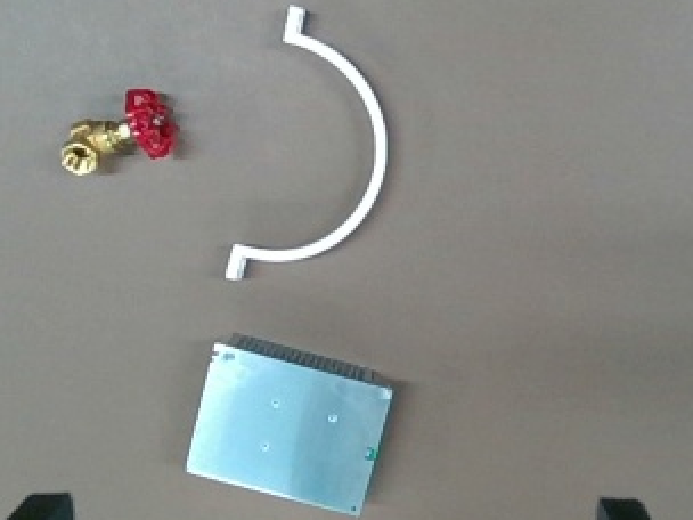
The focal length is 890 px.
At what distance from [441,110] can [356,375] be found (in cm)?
20.0

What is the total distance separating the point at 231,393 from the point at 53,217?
18.6 centimetres

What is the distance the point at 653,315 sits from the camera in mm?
642

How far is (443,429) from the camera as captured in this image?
26.24 inches

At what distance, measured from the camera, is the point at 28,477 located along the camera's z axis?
697 mm

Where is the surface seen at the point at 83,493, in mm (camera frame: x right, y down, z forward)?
(-201, 178, 696)

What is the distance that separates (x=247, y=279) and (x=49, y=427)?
192 millimetres

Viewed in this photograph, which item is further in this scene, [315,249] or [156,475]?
[156,475]

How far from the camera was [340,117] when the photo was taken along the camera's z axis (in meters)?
0.64

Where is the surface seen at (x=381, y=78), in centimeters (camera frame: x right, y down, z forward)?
(2.6, -13.0, 62.9)

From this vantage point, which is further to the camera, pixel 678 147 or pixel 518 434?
pixel 518 434

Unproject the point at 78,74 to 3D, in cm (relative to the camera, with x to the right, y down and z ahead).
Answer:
(-19.4, -13.5, 64.5)

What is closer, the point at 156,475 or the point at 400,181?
the point at 400,181

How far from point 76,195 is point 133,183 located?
0.04 meters

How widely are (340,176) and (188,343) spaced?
0.17 meters

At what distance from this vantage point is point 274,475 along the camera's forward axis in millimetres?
645

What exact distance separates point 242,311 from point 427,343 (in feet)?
0.46

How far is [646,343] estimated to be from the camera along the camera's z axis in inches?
25.41

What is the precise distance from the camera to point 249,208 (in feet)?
2.14

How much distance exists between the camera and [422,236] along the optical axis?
0.65 metres

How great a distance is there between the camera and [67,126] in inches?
25.65
